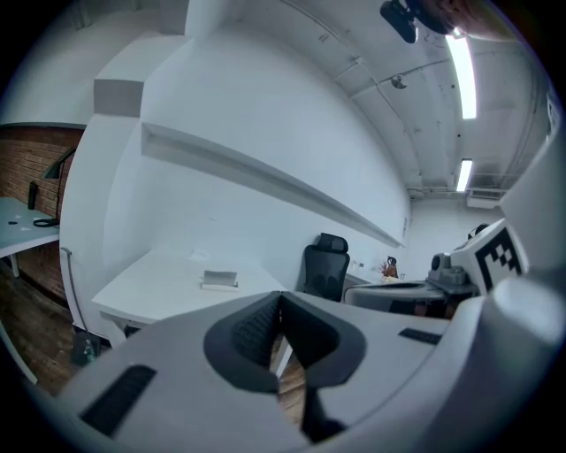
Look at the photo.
the spot at (260, 200) distance from viewpoint: 37.9 inches
the spot at (354, 293) distance from viewpoint: 4.8 inches
the spot at (331, 122) distance from viewpoint: 43.1 inches
